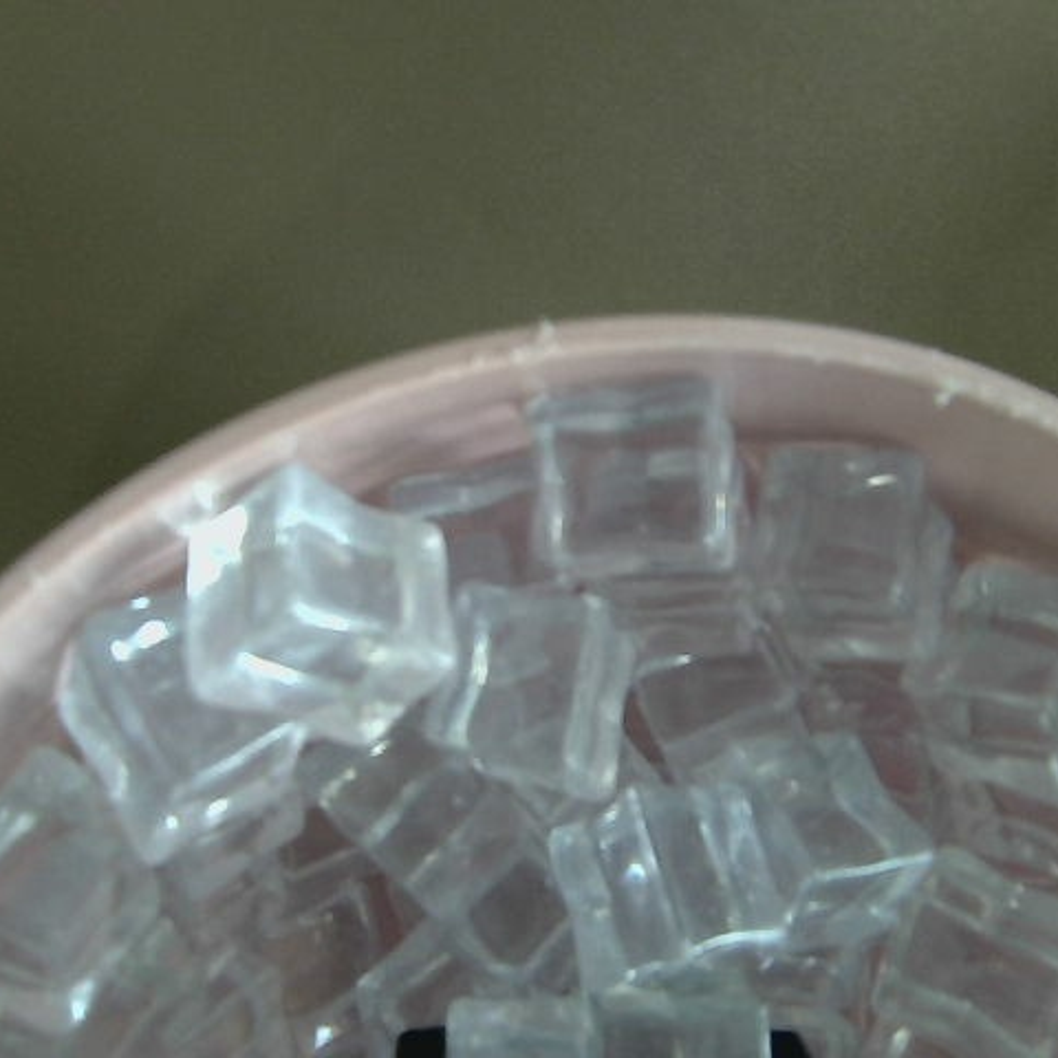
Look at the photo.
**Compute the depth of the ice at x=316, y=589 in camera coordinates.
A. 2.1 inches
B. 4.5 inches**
B.

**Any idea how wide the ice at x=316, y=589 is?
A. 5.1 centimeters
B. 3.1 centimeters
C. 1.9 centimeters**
B.

